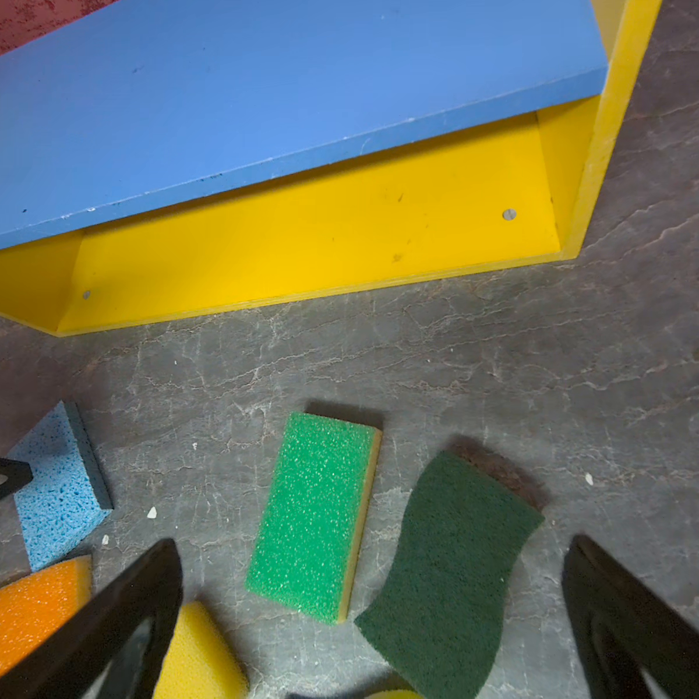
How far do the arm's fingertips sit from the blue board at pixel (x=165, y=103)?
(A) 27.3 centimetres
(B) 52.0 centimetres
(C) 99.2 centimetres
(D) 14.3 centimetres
A
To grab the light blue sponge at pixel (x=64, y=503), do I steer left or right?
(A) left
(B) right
A
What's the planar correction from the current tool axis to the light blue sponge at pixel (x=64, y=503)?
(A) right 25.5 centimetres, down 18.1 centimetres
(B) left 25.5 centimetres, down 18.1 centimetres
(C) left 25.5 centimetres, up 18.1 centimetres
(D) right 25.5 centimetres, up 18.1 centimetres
B
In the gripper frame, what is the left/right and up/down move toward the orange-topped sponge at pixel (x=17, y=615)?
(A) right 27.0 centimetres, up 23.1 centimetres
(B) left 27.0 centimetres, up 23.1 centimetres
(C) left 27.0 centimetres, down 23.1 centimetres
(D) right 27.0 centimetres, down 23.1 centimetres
C
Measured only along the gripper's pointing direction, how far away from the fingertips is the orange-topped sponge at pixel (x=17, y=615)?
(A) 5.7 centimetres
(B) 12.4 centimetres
B
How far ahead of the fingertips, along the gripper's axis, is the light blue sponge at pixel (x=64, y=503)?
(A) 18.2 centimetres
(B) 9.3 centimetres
A
